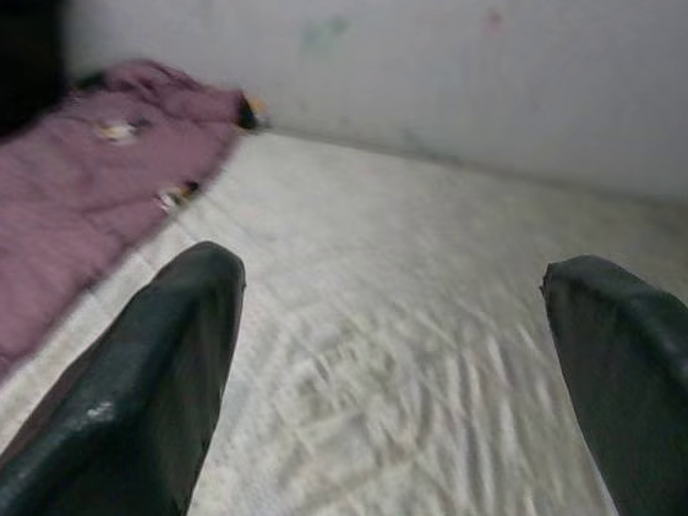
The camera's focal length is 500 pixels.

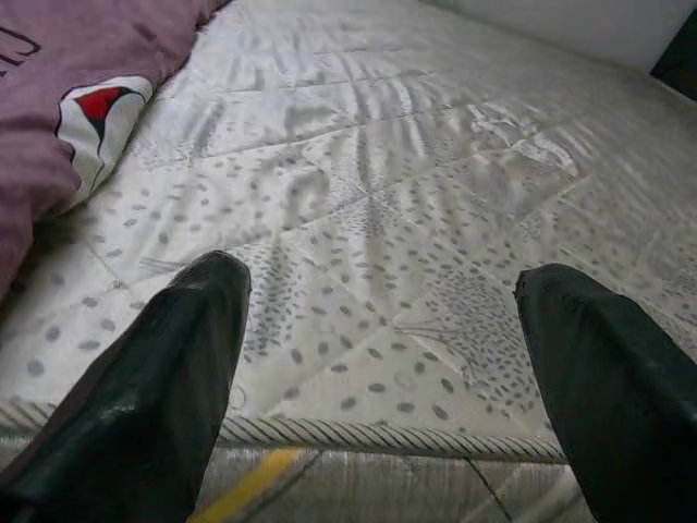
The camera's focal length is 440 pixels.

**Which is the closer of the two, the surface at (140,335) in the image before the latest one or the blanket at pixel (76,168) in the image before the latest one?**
the surface at (140,335) in the image before the latest one

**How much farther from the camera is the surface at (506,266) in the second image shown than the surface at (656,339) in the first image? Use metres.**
0.279 m

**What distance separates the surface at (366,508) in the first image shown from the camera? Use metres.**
0.509 m

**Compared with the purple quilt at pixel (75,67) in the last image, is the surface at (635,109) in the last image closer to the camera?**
no

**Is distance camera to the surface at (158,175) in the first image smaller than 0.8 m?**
no

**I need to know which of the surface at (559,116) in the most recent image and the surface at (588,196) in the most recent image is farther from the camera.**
the surface at (559,116) in the most recent image

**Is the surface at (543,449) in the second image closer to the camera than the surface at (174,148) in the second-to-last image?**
yes

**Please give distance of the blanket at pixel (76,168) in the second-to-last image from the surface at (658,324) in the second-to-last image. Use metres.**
1.102 m

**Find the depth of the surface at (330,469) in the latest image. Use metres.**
0.194 m

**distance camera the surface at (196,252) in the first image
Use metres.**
0.092 m

